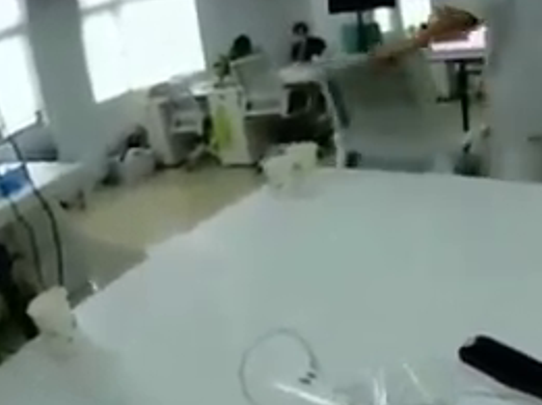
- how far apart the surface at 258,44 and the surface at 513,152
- It comes to 539 cm.
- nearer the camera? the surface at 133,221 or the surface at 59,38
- It looks like the surface at 133,221 is nearer.
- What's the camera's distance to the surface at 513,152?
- Depth: 110 cm.
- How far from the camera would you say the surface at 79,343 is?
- About 63 cm.
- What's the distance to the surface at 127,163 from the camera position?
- Approximately 467 cm.
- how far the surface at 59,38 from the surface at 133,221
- ~244 cm
